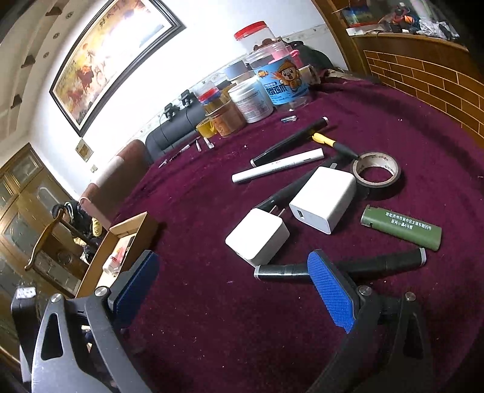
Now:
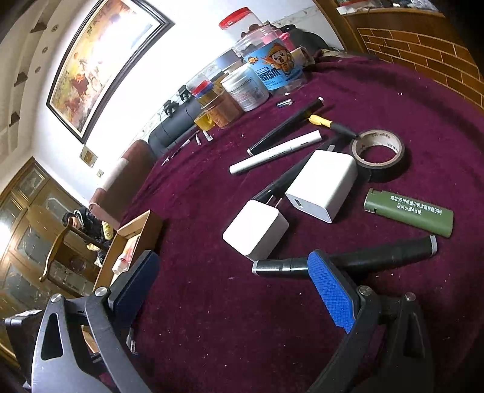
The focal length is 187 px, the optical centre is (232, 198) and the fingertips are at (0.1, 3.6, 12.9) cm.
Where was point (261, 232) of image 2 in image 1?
[265, 238]
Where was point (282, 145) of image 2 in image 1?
[286, 159]
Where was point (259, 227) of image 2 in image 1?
[263, 234]
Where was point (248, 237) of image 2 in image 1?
[251, 243]
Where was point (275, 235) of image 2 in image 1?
[277, 243]
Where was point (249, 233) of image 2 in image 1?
[253, 239]
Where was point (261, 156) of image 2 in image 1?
[264, 167]
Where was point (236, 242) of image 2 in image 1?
[239, 247]
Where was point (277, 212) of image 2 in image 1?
[281, 220]
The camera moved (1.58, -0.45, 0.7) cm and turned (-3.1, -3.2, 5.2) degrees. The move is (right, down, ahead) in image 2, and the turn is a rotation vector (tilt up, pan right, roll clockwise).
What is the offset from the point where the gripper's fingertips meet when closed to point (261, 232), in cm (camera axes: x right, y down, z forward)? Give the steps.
In image 1: (265, 238)
Lens distortion: small
Without the rotation = (265, 238) rotated by (3.1, 3.2, -5.2) degrees = (279, 224)
Disparity in x = 279 − 261 = 18 px
Pixels from centre = 279 − 232 = 47 px
Depth = (focal length × move right − pixels from centre × move ahead) / disparity = (187 × 1.58 − 47 × 0.7) / 18 = (295.46 − 32.9) / 18 = 262.56 / 18 = 14.6 cm
Right of the camera = (x − centre x) × depth / focal length = (261 − 232) × 14.6 / 187 = 2.3 cm
Down from the camera = (y − centre y) × depth / focal length = (232 − 198) × 14.6 / 187 = 2.7 cm
Offset = (right, down, depth) − fingertips = (2.3, 2.7, 14.6) − (0.1, 3.6, 12.9) = (2.2, -0.9, 1.7) cm
Between the fingers? no
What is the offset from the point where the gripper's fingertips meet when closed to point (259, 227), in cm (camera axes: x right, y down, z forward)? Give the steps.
In image 1: (263, 234)
Lens distortion: small
Without the rotation = (263, 234) rotated by (3.1, 3.2, -5.2) degrees = (276, 221)
Disparity in x = 276 − 259 = 17 px
Pixels from centre = 276 − 232 = 44 px
Depth = (focal length × move right − pixels from centre × move ahead) / disparity = (187 × 1.58 − 44 × 0.7) / 17 = (295.46 − 30.8) / 17 = 264.66 / 17 = 15.6 cm
Right of the camera = (x − centre x) × depth / focal length = (259 − 232) × 15.6 / 187 = 2.3 cm
Down from the camera = (y − centre y) × depth / focal length = (227 − 198) × 15.6 / 187 = 2.4 cm
Offset = (right, down, depth) − fingertips = (2.3, 2.4, 15.6) − (0.1, 3.6, 12.9) = (2.2, -1.2, 2.7) cm
Between the fingers? no
